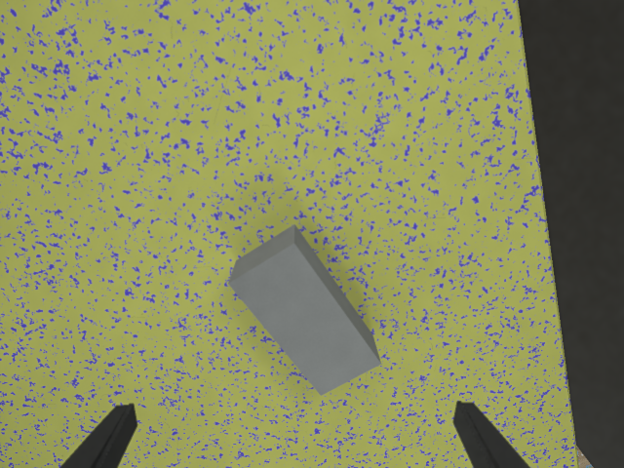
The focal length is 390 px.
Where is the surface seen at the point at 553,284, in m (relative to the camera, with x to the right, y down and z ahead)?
(0.124, 0.026, 0.202)

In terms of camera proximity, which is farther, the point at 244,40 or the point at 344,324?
the point at 344,324

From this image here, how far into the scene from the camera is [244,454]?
0.24 metres

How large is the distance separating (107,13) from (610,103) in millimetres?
413

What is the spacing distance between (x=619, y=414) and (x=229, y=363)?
1.907 ft

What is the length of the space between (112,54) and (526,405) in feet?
0.92

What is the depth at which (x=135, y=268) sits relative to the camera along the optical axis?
19.1 centimetres

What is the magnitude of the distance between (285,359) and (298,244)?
7.8 cm

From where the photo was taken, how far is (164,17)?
0.15m

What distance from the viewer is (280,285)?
0.560ft

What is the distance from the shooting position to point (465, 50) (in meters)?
0.16

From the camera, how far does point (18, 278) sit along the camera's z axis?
191 millimetres

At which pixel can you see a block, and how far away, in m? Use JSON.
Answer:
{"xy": [304, 310], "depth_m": 0.176}

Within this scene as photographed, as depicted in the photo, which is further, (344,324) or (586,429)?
(586,429)

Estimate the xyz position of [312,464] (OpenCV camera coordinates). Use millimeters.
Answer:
(0, 143, 244)

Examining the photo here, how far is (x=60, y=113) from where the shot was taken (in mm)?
164

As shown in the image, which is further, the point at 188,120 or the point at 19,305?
the point at 19,305

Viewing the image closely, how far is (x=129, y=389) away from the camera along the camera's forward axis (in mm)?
218
